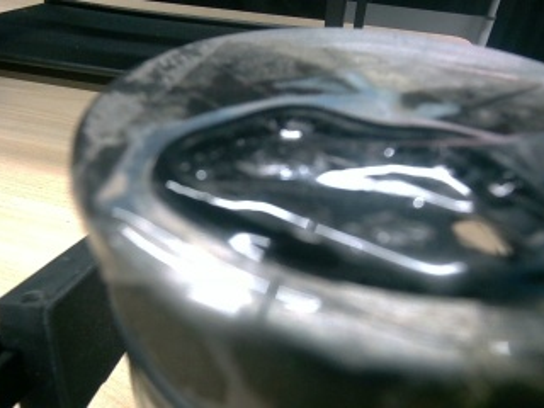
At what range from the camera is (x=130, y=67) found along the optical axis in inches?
12.78

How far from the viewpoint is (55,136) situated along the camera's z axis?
0.26 meters

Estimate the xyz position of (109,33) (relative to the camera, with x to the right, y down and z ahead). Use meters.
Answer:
(-0.170, -0.180, 0.399)

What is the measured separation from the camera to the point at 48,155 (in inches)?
9.39

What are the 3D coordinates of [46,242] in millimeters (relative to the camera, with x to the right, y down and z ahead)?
(-105, 18, 180)

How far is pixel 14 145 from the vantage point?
247 millimetres

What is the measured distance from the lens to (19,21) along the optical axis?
417mm

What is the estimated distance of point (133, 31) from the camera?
1.346ft

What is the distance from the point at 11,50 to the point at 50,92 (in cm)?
7.6

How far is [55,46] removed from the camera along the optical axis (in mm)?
359

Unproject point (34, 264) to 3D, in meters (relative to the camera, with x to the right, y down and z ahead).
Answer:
(-0.104, 0.027, 0.170)

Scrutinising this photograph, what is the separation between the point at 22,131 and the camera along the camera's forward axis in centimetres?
26.1

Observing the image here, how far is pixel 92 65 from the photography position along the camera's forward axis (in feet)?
1.06
